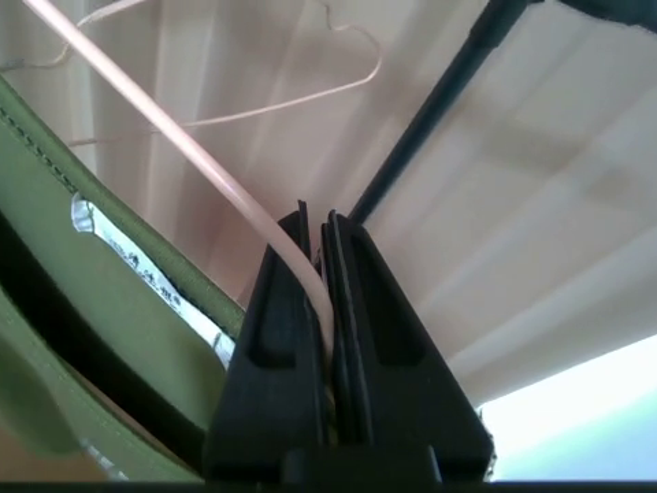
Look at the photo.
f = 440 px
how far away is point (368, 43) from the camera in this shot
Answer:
531 mm, roughly.
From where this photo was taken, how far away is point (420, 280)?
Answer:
It's 925 mm away.
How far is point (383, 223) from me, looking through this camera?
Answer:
It's roughly 795 mm from the lens.
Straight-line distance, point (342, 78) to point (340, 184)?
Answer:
Around 193 mm.
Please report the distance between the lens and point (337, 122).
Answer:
638 mm or so.
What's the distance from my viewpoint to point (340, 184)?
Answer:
It's roughly 734 mm from the lens.
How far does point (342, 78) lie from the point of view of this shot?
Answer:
Looks like 580 mm.
